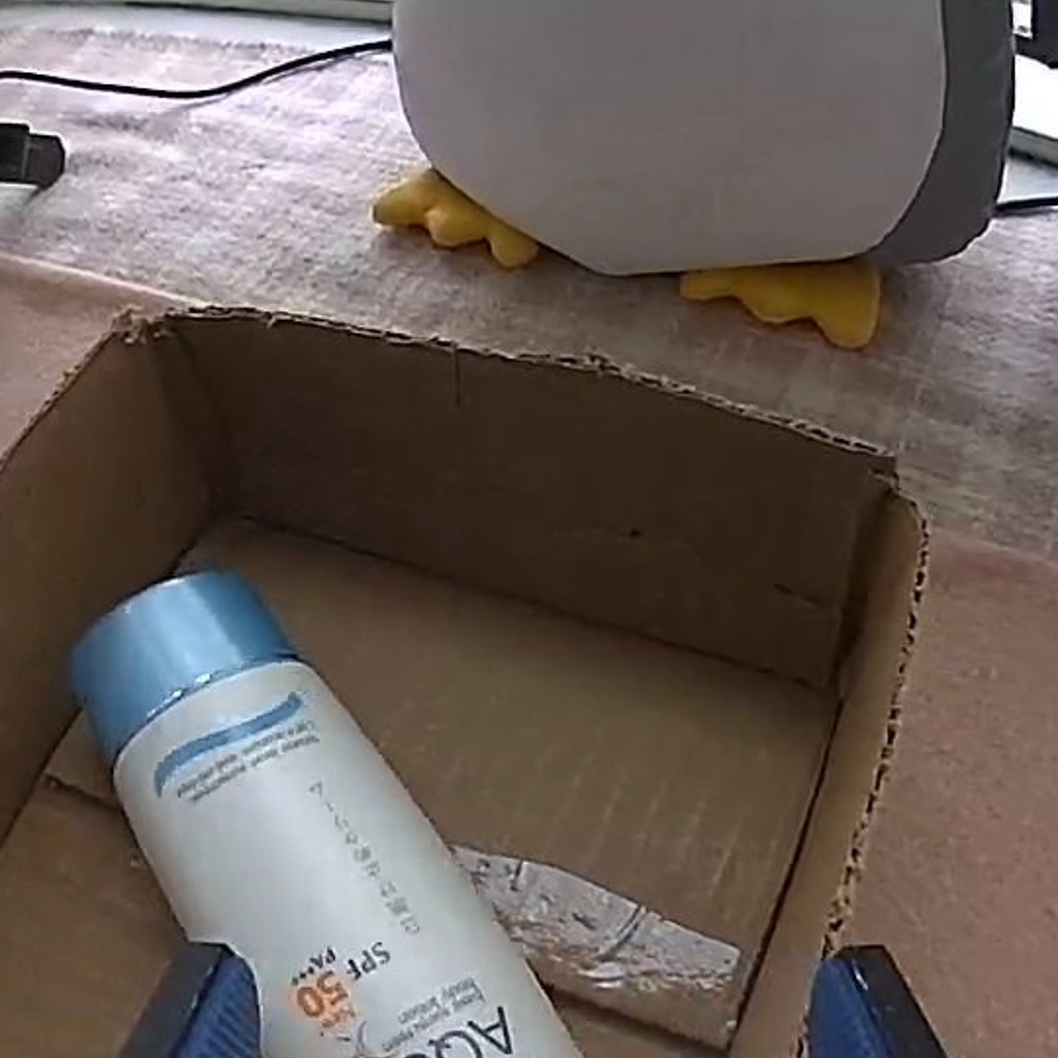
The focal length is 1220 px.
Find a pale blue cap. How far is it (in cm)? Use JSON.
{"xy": [202, 627], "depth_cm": 22.8}
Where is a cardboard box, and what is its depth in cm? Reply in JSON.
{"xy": [604, 610], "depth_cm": 25.5}
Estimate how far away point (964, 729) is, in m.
0.245
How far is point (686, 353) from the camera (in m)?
0.313
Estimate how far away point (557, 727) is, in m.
0.245
